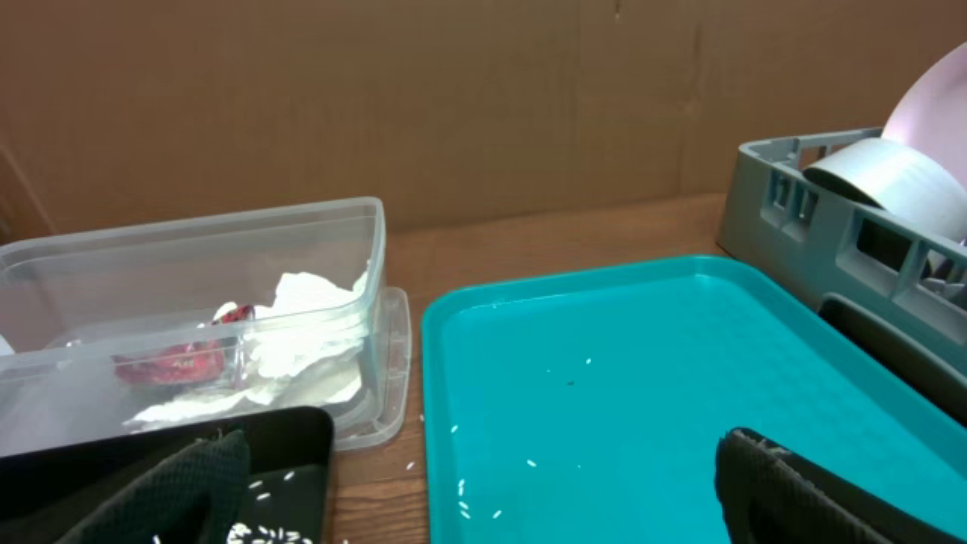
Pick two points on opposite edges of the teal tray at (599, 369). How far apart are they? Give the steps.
True size: about 30.6 cm
Opposite edges: (426, 406), (918, 395)
Size in pixels = sqrt((918 - 426)^2 + (406 - 395)^2) = 492 px
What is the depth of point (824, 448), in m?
0.288
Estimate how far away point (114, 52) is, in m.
0.492
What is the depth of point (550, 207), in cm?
62.8
